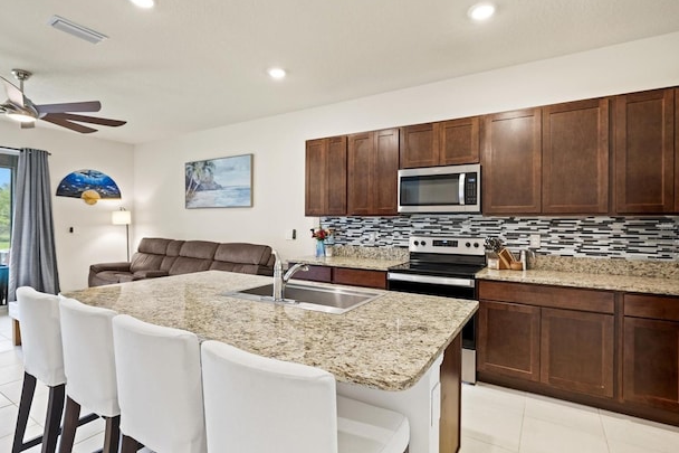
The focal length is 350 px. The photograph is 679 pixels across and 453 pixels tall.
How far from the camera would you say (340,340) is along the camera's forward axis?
1.22 meters

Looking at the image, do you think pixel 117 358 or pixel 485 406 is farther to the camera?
pixel 485 406

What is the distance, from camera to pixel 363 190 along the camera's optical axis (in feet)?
11.4

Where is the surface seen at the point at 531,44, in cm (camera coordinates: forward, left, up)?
(266, -145, 137)

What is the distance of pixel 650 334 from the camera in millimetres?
2160

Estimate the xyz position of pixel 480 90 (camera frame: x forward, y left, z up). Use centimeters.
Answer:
(321, -128, 124)

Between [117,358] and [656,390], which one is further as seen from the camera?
[656,390]

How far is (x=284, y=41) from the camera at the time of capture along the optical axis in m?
2.64

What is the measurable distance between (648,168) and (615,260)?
73 cm

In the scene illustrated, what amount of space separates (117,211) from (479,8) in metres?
5.87

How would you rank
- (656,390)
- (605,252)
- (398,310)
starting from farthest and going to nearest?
(605,252), (656,390), (398,310)

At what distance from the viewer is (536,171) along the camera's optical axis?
8.80ft

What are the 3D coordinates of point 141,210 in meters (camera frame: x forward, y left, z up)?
(6.18, 3.47, 0.27)

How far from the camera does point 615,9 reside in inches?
88.0

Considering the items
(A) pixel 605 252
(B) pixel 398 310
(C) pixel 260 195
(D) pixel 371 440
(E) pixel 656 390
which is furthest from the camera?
(C) pixel 260 195

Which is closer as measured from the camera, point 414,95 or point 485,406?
point 485,406

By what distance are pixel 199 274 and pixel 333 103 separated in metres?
2.45

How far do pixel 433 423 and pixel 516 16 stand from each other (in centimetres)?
246

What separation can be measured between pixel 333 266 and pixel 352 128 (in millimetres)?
1592

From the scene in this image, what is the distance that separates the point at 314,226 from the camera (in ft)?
13.7

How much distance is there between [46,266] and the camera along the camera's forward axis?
4.94m

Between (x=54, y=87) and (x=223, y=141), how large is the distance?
6.42ft

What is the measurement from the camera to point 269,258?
4375 mm
